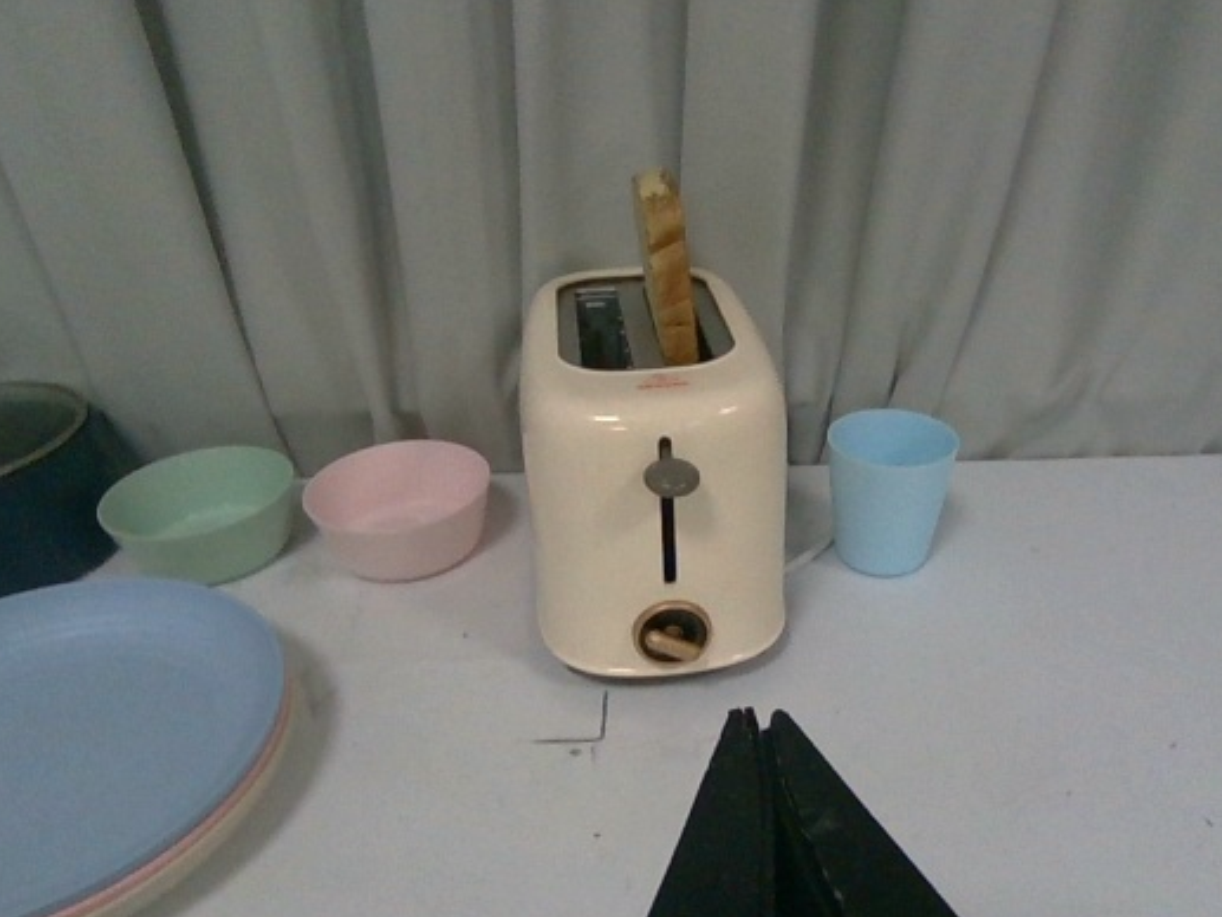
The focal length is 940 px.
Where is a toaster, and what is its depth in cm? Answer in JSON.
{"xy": [651, 457], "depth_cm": 42.6}
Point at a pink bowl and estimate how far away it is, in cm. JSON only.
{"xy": [398, 506], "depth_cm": 64.9}
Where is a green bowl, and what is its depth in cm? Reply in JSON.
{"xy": [195, 506], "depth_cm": 64.5}
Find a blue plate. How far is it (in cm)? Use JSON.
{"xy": [72, 724], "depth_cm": 47.7}
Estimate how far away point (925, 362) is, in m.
0.633
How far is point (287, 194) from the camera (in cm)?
56.9
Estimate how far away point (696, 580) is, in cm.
46.2
